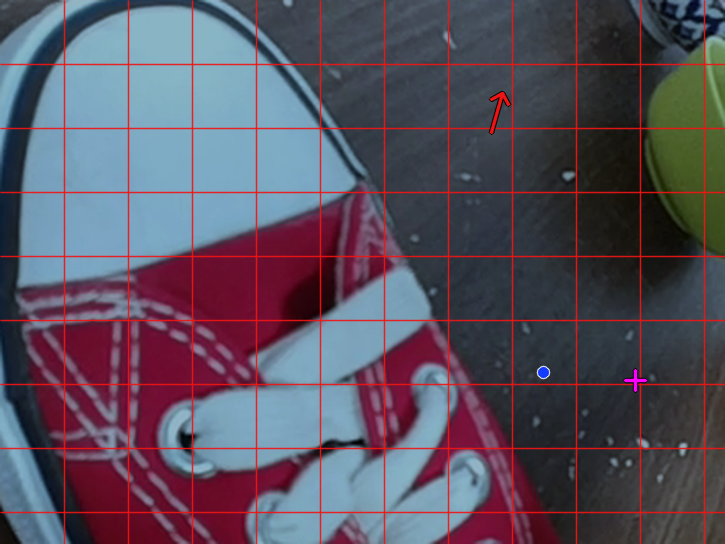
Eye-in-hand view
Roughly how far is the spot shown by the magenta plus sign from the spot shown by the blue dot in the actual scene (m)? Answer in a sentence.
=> That's roughly 0.059 metres.
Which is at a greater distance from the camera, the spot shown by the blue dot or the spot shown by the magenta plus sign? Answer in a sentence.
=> The spot shown by the magenta plus sign is further away.
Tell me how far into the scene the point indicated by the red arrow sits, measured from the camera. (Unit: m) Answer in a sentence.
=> The point indicated by the red arrow sits about 0.243 metres away.
